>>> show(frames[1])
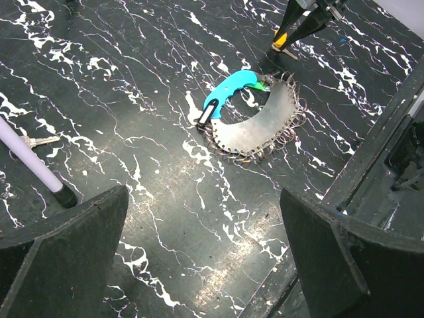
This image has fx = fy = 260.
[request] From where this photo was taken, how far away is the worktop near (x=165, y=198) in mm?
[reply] Around 337 millimetres
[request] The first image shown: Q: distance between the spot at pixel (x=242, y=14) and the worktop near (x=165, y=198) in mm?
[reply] Around 376 millimetres
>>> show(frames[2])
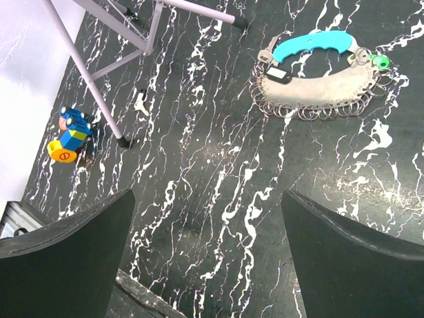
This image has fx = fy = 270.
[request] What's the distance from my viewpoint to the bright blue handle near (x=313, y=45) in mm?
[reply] Around 417 millimetres
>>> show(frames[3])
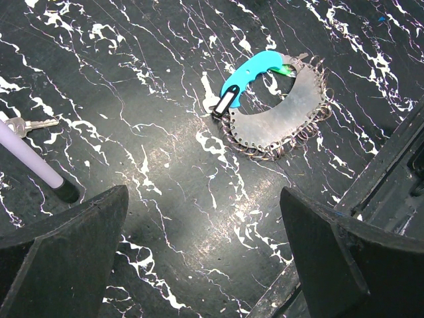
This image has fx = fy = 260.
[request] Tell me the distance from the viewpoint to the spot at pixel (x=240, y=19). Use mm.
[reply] Around 382 millimetres
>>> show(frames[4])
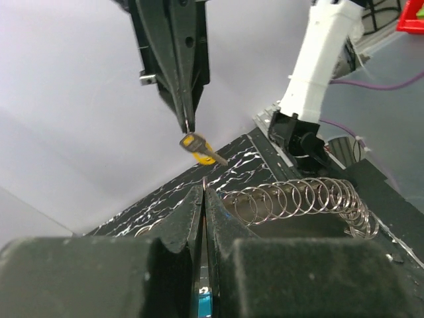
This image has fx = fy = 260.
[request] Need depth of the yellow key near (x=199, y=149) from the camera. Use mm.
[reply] Around 256 millimetres
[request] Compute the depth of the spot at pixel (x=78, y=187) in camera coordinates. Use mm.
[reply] Around 813 millimetres
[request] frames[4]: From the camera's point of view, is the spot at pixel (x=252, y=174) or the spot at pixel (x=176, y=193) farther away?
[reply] The spot at pixel (x=176, y=193)
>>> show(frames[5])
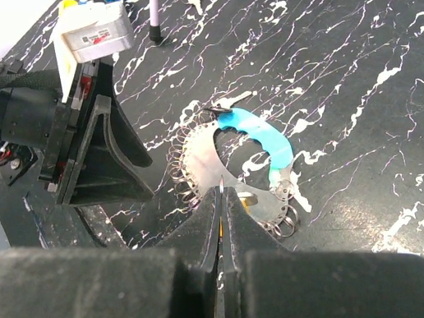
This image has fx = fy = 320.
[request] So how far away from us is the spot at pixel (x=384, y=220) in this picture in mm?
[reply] Around 301 millimetres
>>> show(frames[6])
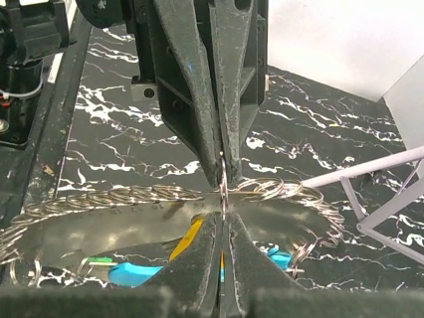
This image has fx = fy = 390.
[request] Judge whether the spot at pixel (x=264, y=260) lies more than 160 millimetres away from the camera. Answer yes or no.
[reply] No
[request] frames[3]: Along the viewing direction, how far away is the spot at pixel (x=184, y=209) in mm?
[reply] Around 311 millimetres
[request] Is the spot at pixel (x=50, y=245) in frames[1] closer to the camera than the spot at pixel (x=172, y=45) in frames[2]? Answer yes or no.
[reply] Yes
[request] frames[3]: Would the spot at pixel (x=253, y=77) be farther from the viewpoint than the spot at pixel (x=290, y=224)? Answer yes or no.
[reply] Yes
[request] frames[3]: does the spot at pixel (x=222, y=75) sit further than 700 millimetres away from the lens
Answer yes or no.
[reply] No
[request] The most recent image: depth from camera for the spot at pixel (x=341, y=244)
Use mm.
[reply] Around 612 millimetres
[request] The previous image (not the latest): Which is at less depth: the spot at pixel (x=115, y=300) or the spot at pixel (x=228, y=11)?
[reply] The spot at pixel (x=115, y=300)
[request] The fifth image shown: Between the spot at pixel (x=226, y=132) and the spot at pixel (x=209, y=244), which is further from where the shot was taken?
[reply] The spot at pixel (x=226, y=132)
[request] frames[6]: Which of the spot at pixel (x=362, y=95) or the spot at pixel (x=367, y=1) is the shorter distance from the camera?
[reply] The spot at pixel (x=367, y=1)
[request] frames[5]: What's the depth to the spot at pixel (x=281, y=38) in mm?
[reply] Around 432 millimetres
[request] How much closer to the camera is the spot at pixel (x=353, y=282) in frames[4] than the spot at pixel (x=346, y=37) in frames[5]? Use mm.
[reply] 359 millimetres
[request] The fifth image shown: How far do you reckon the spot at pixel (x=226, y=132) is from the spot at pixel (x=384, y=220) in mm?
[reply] Around 207 millimetres
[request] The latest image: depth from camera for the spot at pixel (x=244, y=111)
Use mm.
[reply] Around 215 millimetres
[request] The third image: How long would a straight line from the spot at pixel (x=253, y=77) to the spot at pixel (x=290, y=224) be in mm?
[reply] Around 269 millimetres
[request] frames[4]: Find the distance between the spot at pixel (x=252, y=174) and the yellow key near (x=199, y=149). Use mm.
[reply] Around 410 millimetres
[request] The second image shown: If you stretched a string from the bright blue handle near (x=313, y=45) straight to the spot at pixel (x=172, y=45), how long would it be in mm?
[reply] Around 306 millimetres
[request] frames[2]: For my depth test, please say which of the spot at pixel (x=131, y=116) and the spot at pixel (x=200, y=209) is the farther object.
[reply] The spot at pixel (x=131, y=116)
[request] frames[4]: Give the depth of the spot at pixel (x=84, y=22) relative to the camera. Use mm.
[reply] Around 558 millimetres
